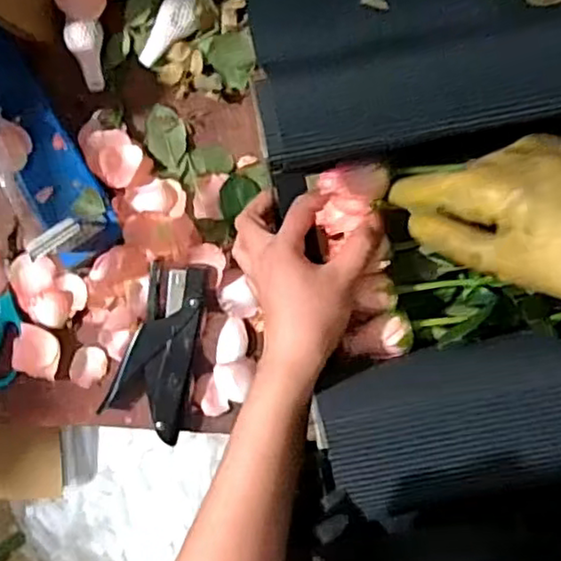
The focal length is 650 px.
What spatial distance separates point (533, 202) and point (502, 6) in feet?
0.627

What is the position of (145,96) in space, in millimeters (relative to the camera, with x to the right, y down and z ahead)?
(-117, -159, 552)

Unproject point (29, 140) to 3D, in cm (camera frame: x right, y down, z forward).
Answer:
(-20.7, -11.6, 51.9)

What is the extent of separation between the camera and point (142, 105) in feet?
1.812

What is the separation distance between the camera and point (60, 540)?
1153 mm

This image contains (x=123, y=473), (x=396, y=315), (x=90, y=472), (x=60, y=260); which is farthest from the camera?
(x=123, y=473)

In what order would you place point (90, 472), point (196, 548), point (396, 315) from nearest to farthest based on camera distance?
point (196, 548), point (396, 315), point (90, 472)

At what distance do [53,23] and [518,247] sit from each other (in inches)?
16.29

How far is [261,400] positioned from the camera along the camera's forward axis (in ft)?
1.414

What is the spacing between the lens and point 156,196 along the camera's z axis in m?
0.545

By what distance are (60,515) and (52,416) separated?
0.678m

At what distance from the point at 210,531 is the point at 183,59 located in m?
0.370

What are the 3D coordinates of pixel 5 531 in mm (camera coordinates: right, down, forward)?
(-491, 448, 1126)

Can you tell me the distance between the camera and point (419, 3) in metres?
0.494

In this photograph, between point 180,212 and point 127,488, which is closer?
point 180,212

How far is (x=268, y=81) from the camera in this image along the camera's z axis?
501 mm

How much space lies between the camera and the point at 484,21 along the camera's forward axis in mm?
491

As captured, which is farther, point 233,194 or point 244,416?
point 233,194

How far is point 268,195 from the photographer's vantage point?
0.508 metres

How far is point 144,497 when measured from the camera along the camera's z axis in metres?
1.144

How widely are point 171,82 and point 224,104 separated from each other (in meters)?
0.049

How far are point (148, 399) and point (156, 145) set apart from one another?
0.720ft

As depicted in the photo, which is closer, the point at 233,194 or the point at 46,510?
the point at 233,194
